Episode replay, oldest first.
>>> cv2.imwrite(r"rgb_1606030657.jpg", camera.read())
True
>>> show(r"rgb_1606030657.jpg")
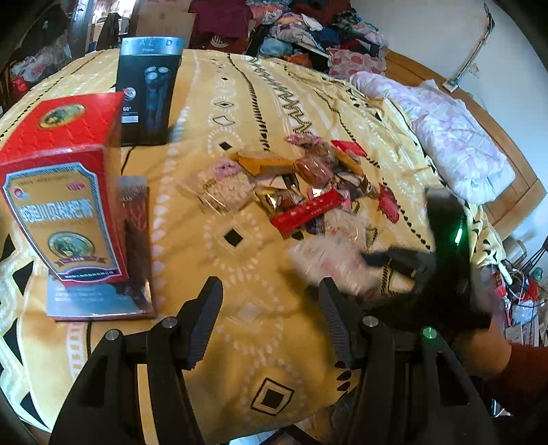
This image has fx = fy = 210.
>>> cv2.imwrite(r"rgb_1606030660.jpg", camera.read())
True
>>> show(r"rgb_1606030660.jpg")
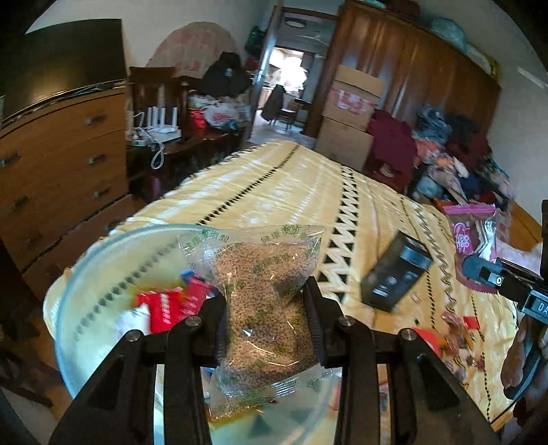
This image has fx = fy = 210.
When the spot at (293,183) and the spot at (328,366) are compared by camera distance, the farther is the spot at (293,183).
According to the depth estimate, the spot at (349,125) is 1.490 meters from the camera.
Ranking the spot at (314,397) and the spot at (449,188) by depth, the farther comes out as the spot at (449,188).
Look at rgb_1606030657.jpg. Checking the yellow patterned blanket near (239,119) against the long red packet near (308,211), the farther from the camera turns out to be the yellow patterned blanket.
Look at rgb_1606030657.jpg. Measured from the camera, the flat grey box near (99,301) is 0.134 meters away.
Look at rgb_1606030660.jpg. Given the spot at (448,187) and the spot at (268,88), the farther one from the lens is the spot at (268,88).
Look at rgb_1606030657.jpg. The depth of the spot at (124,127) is 0.243 meters.
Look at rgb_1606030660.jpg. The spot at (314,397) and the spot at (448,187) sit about 1.844 meters from each other.
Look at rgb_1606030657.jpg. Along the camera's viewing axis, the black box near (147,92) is 0.220 meters out.
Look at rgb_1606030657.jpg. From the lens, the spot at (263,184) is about 0.315 meters away.
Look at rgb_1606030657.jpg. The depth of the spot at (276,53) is 1.229 meters.
